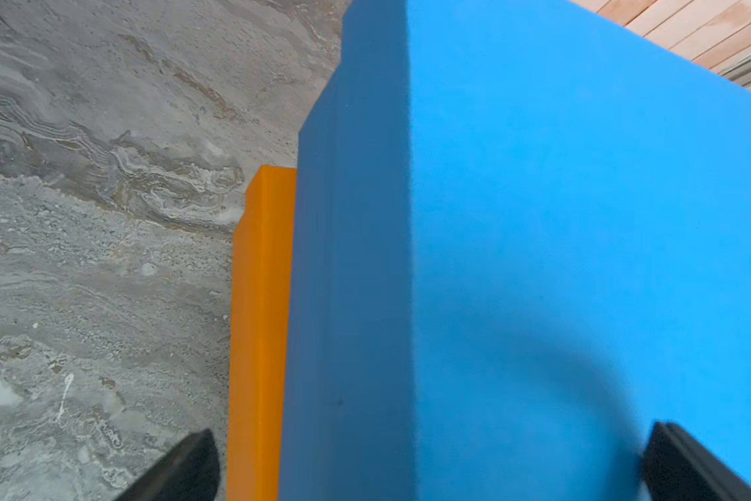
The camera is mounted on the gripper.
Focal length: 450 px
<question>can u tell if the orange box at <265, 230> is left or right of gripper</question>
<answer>From what I can see, left.</answer>
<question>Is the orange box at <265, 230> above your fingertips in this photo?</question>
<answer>Yes.</answer>
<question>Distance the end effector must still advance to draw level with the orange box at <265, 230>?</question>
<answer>The orange box at <265, 230>: 10.0cm.</answer>
